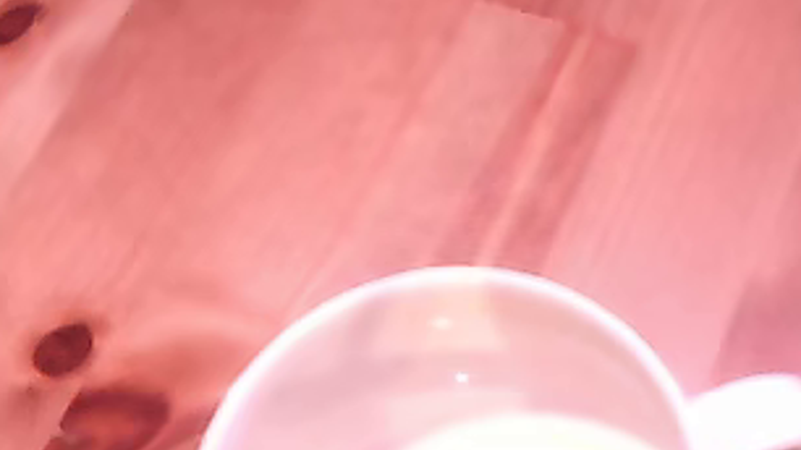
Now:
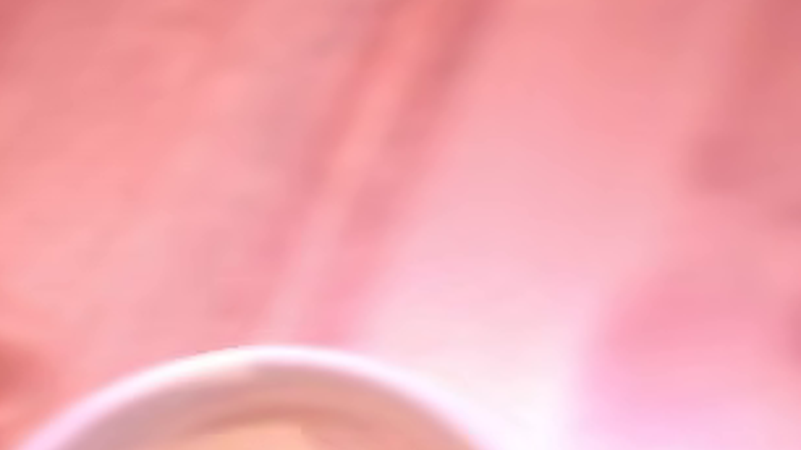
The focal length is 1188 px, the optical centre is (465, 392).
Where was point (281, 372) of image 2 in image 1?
[474, 286]
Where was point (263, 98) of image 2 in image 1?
[447, 142]
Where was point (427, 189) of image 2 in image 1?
[584, 208]
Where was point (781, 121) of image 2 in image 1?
out of view
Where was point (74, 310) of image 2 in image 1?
[295, 310]
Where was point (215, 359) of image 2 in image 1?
[424, 276]
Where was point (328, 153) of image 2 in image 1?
[500, 182]
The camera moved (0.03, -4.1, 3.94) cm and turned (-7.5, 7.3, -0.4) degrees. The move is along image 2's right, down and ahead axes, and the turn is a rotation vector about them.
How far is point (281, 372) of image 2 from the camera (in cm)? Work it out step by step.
Match in image 1: (474, 286)
Lens distortion: small
Corrected for the turn = (474, 286) rotated by (7.5, -7.3, 0.4) degrees = (322, 124)
Disparity in y = 124 - 372 = -248 px
Pixels from centre = 124 - 392 = -268 px
Depth = (focal length * move down - pixels from centre * move ahead) / disparity = (1188 * (-4.1) - (-268) * 3.94) / (-248) = (-4870.8 - (-1055.92)) / (-248) = -3814.88 / (-248) = 15.4 cm
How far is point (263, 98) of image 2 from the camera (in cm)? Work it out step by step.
Match in image 1: (447, 142)
Lens distortion: small
Corrected for the turn = (447, 142) rotated by (7.5, -7.3, 0.4) degrees = (293, -30)
Disparity in y = -30 - 98 = -128 px
Pixels from centre = -30 - 392 = -422 px
Depth = (focal length * move down - pixels from centre * move ahead) / disparity = (1188 * (-4.1) - (-422) * 3.94) / (-128) = (-4870.8 - (-1662.68)) / (-128) = -3208.12 / (-128) = 25.1 cm
